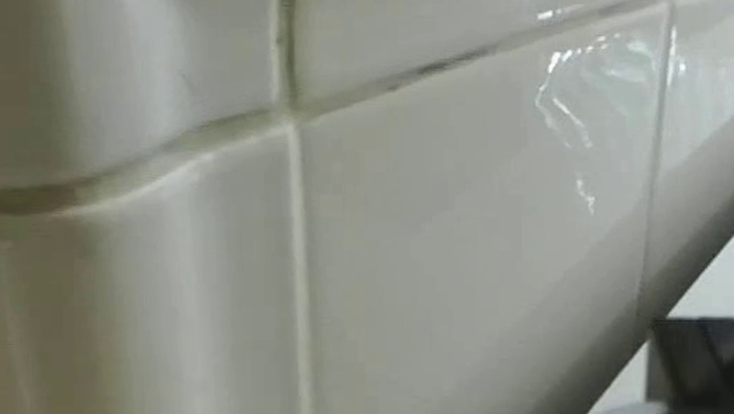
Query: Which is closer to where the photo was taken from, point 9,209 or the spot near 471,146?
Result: point 9,209
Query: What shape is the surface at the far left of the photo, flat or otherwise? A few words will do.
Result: Rounded and curved
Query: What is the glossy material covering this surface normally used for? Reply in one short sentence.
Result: Glossy tiles are normally used to cover walls or other surfaces so they are easy to wipe clean.
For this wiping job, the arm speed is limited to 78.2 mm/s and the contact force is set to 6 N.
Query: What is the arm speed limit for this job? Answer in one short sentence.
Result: The arm speed is limited to 78.2 mm/s.
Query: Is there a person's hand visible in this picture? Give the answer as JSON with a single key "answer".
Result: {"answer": "no"}
